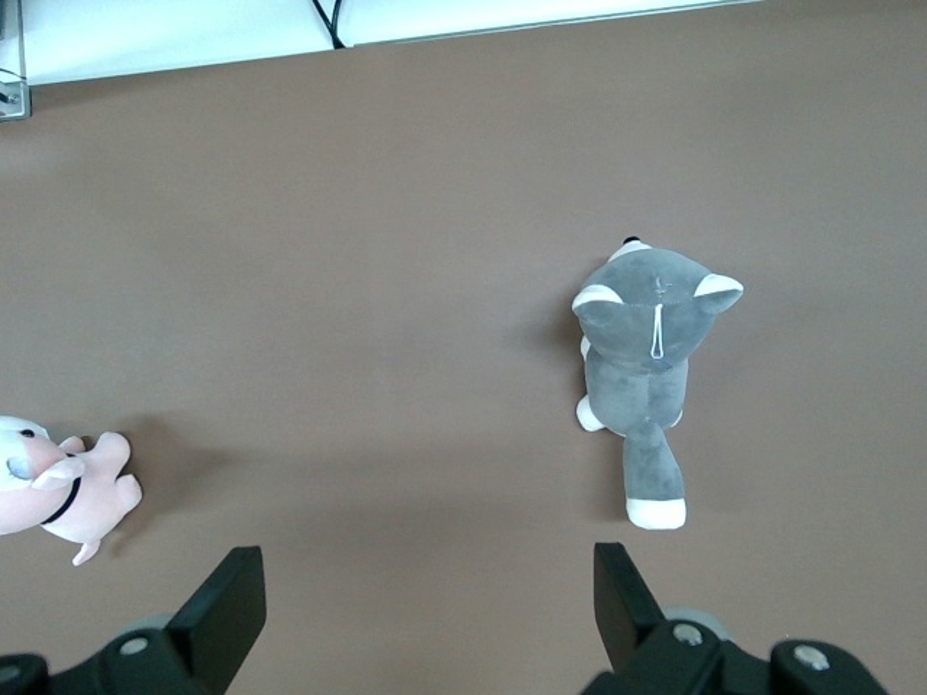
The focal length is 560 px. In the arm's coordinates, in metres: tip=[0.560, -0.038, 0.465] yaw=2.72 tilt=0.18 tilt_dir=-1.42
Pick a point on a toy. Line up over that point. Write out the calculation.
Toy: pixel (648, 307)
Spot straight below the gripper: (495, 415)
Offset right in the image: about 0.136 m
Offset up in the image: about 0.103 m
Image right, in the arm's axes = (cos(yaw), sin(yaw)) = (cos(2.72), sin(2.72)) = (-0.912, 0.409)
Image up, in the arm's axes = (-sin(yaw), cos(yaw)) = (-0.409, -0.912)
Move = offset right * image right + offset up * image up = 0.136 * (-0.912, 0.409) + 0.103 * (-0.409, -0.912) = (-0.166, -0.038) m
Target = tip + move = (0.560, -0.038) + (-0.166, -0.038) = (0.394, -0.076) m
Distance to move = sqrt((-0.166)^2 + (-0.038)^2) = 0.170 m
Already lined up (within 0.02 m)? 0.170 >= 0.02, so no
